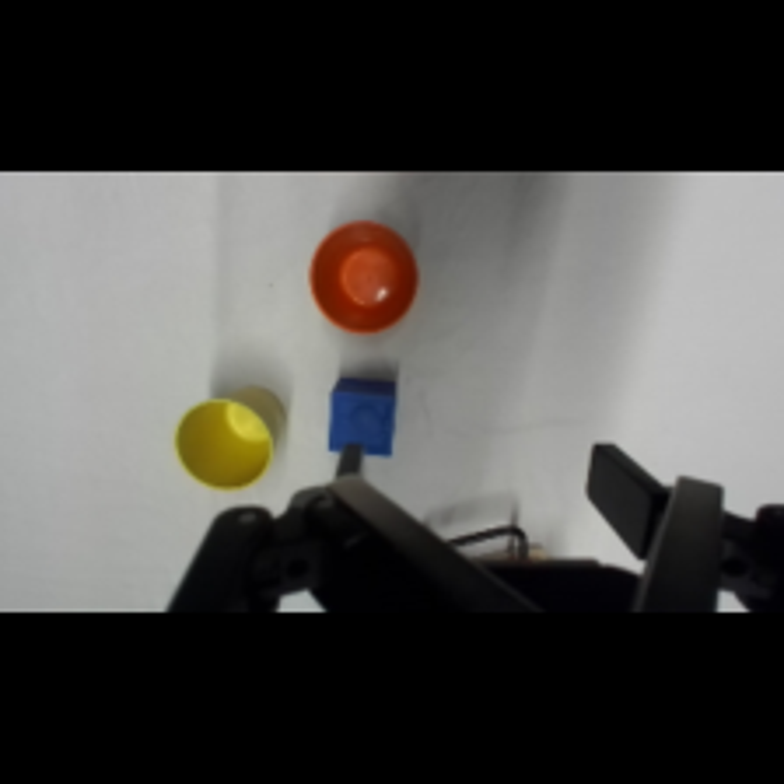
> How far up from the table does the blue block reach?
Its top is 49 millimeters up.
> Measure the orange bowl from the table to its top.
Its top is 59 millimeters up.
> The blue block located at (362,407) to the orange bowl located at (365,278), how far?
Roughly 119 millimeters.
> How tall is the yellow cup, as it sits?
It stands 81 millimeters high.
